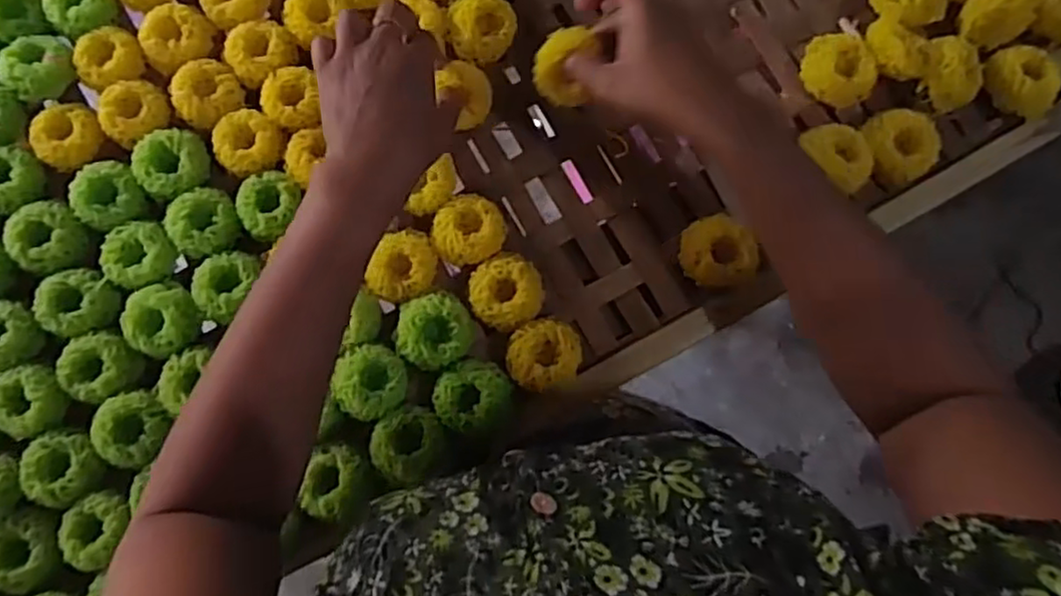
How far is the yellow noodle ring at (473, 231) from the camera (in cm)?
49.6
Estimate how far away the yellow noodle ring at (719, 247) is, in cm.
48.7
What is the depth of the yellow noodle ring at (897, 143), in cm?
49.6
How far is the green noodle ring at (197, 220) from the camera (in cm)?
49.6
